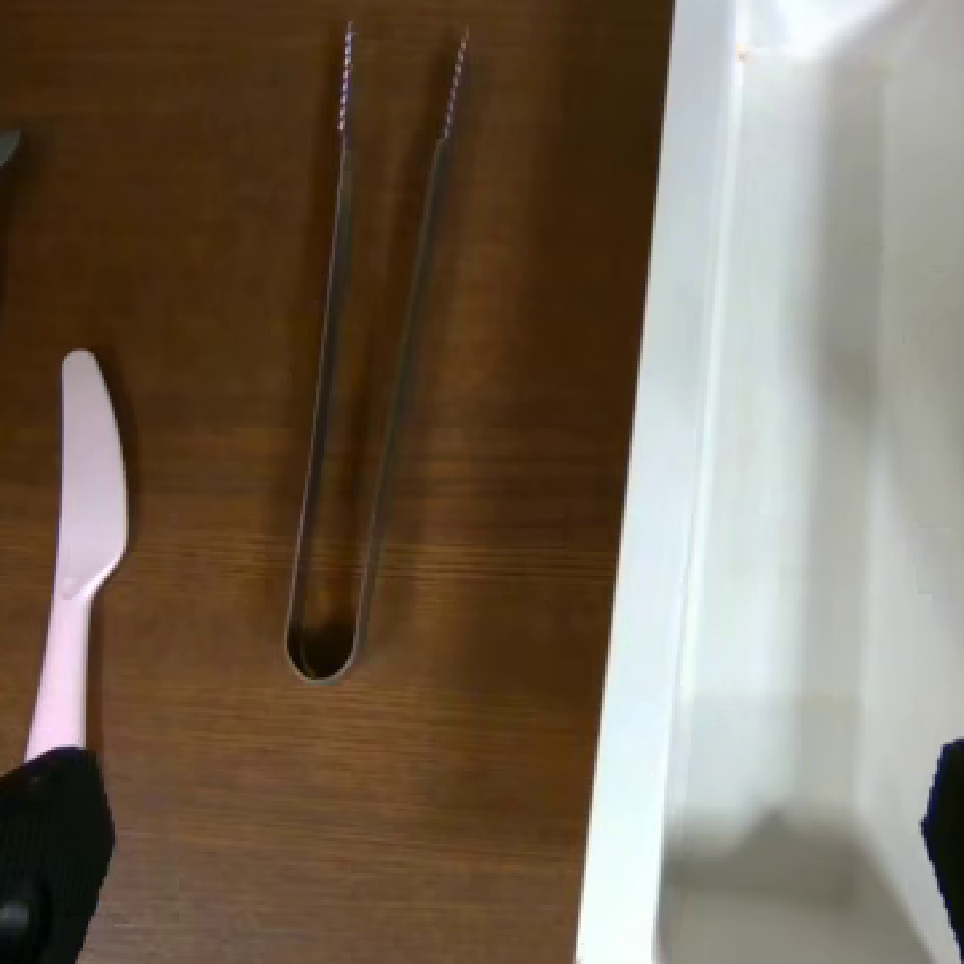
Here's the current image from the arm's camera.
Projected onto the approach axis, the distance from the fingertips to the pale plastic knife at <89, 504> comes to 17cm.
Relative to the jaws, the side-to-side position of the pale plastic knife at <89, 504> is 14cm to the left.
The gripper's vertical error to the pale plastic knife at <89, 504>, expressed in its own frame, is 6cm down.
